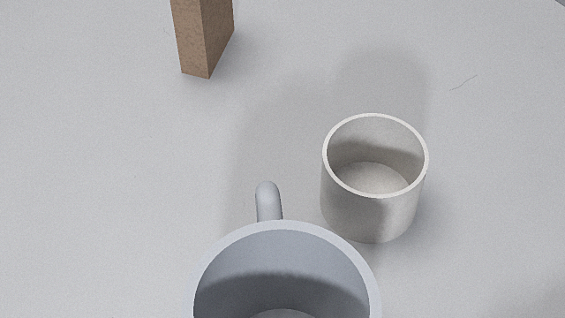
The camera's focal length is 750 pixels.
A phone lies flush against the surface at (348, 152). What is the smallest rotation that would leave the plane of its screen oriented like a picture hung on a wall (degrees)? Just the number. 0
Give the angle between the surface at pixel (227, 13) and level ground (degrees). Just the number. 90
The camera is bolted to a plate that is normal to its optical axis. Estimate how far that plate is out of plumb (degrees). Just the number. 54
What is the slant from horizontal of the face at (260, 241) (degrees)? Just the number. 89
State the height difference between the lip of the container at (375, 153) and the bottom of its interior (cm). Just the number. 3.6
